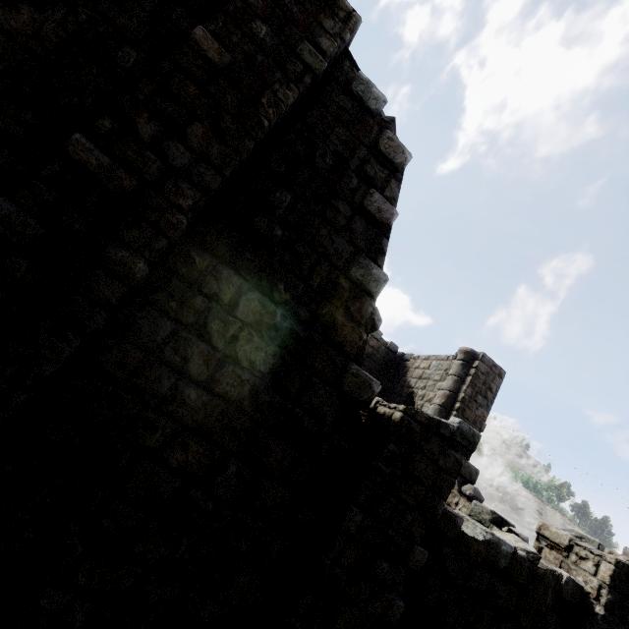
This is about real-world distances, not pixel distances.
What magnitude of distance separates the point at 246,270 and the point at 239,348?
102 cm

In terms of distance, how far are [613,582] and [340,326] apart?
6.42m

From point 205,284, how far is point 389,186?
3231 mm

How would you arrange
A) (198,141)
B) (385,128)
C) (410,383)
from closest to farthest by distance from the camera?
1. (198,141)
2. (385,128)
3. (410,383)

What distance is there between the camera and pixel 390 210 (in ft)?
16.1

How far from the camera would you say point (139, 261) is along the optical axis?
3355 millimetres

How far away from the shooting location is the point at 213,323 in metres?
3.97

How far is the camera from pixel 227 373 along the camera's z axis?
398cm

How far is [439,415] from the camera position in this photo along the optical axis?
416 inches

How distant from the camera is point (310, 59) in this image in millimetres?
4227

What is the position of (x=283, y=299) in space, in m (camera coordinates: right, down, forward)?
(-0.42, -0.21, 4.29)

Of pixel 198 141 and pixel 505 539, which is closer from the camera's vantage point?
pixel 198 141

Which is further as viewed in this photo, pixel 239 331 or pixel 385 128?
pixel 385 128

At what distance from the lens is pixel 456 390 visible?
10844 mm

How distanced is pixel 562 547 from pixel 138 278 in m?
8.67

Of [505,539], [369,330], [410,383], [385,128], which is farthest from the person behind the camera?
[410,383]

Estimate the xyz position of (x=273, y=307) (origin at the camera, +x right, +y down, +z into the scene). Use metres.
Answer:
(-0.55, -0.10, 4.24)

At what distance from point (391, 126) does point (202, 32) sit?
115 inches

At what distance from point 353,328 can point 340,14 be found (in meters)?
4.48

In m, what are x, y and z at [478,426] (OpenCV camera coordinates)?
(5.52, 3.76, 10.61)

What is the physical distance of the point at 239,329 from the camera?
4.07 meters

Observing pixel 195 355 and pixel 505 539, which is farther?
pixel 505 539

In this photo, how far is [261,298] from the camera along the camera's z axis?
4195 mm
